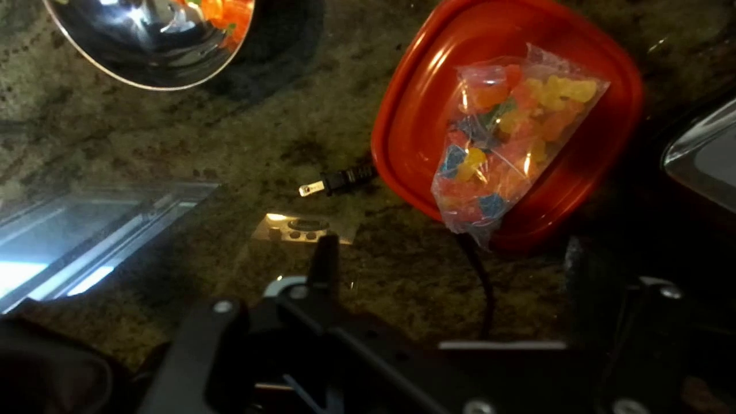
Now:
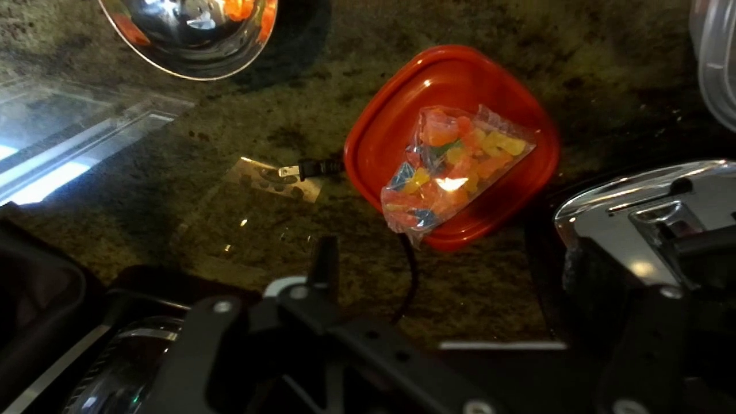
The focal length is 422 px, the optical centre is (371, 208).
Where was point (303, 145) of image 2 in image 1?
[323, 157]
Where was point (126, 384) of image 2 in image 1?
out of view
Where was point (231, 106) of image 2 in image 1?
[233, 129]
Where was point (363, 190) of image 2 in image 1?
[404, 193]
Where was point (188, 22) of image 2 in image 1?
[162, 30]
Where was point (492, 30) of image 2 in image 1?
out of view
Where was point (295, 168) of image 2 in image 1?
[319, 183]
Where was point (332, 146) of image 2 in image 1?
[357, 150]
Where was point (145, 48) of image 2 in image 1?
[115, 65]
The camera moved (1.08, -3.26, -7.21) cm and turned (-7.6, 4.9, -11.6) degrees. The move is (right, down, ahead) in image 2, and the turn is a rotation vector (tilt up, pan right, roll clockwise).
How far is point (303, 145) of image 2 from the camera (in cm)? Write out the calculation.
Match in image 1: (323, 157)
Lens distortion: small
Without the rotation = (323, 157) rotated by (7.6, -4.9, 11.6) degrees = (302, 85)
Parallax in y = 85 − 145 = -60 px
Pixels from centre = 85 − 208 = -123 px
Depth = (focal length × move down − pixels from centre × move ahead) / parallax = (422 × (-3.26) − (-123) × (-7.21)) / (-60) = (-1375.72 − 886.83) / (-60) = -2262.55 / (-60) = 37.7 cm
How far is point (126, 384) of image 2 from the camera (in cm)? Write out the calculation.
Match in image 1: out of view, so can't triangulate
Depth ≈ 40.8 cm
